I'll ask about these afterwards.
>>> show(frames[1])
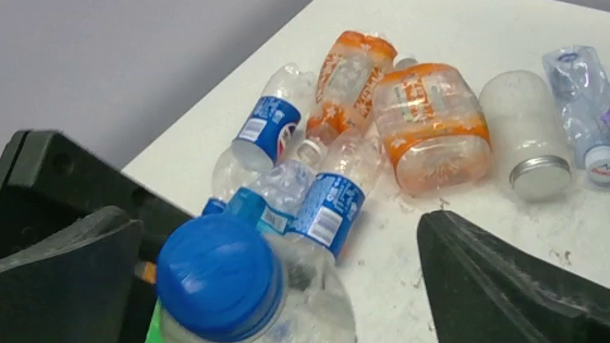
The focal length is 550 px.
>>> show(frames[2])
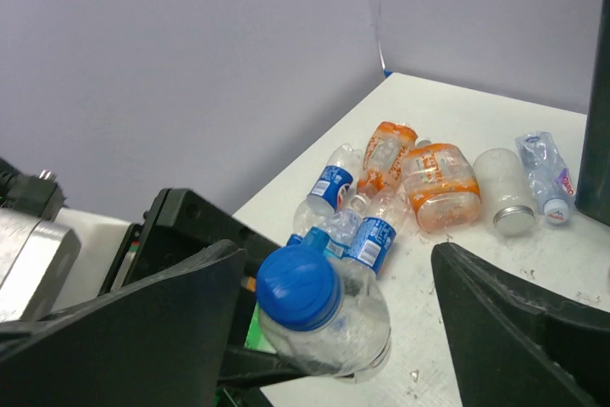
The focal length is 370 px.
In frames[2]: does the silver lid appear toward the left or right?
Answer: right
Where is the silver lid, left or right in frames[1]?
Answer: right
